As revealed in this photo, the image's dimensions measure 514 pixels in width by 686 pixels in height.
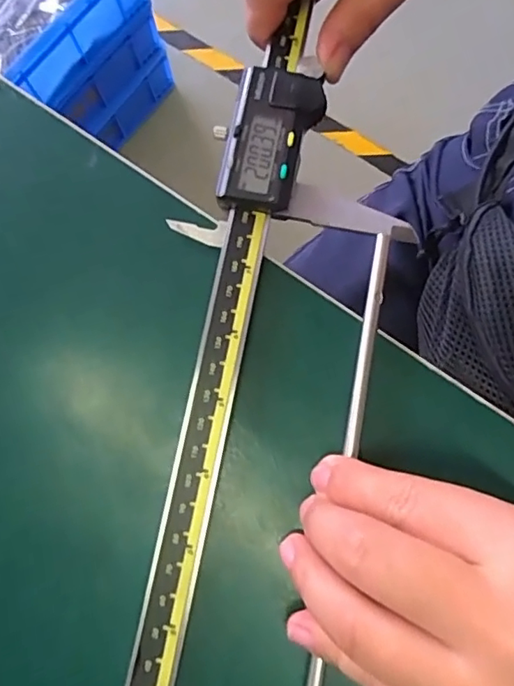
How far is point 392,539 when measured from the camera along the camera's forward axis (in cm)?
15.8

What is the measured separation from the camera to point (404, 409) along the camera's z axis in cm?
22.1

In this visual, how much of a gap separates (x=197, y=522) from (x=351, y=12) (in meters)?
0.206

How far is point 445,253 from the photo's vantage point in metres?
0.361

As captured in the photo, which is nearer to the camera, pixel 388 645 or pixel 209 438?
pixel 388 645

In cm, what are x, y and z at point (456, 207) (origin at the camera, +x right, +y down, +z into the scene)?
(12.8, -8.8, 34.4)

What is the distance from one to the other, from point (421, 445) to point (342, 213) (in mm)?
95

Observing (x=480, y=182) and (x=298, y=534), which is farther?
(x=480, y=182)

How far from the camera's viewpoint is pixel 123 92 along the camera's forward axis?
36.28 inches

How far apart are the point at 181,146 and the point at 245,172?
0.883m

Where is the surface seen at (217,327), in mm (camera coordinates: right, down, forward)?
(-14, -7, 213)

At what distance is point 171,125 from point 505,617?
1.021m

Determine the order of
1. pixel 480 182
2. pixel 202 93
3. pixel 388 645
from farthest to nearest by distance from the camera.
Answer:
pixel 202 93 > pixel 480 182 > pixel 388 645

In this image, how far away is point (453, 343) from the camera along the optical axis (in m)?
0.333

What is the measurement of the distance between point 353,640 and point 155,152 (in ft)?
3.242

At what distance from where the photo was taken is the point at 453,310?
1.094 ft

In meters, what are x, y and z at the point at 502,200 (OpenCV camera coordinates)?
(0.150, -0.088, 0.329)

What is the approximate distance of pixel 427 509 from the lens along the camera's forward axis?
16.7 centimetres

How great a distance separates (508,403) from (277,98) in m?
0.205

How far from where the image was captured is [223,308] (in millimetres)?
214

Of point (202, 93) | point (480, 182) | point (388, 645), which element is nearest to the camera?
point (388, 645)

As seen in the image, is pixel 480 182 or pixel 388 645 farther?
pixel 480 182

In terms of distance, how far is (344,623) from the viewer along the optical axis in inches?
6.34
